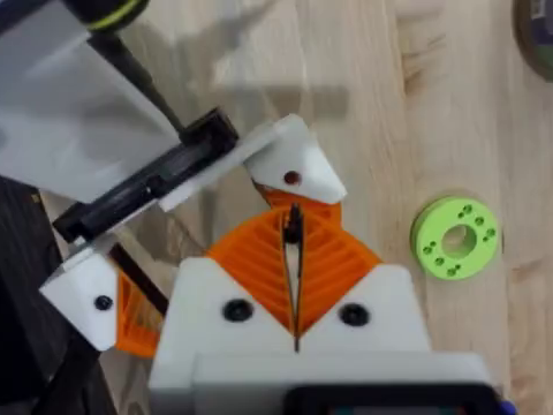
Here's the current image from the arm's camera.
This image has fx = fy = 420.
How far is the lime-green disc seen at (455,240) from where the picture was taken?
(A) 79.9 in (B) 17.5 in (C) 29.0 in (D) 48.2 in

B

I need to know which of the surface at (491,143) and the surface at (315,273) is farther from the camera.
(A) the surface at (491,143) (B) the surface at (315,273)

A

Say the depth of the surface at (85,220).
(A) 4.3 in (B) 8.4 in

B

Of the two, the surface at (313,372) and the surface at (74,221), which one is farther back?
(A) the surface at (74,221) (B) the surface at (313,372)

A

From where this photo was taken, how far away is the surface at (385,311)?
(A) 5.5 in (B) 12.0 in (C) 2.5 in (D) 1.1 in

A

How far away does the surface at (145,241) sit from the point where this was shot?
(A) 16.4 in (B) 10.2 in

A

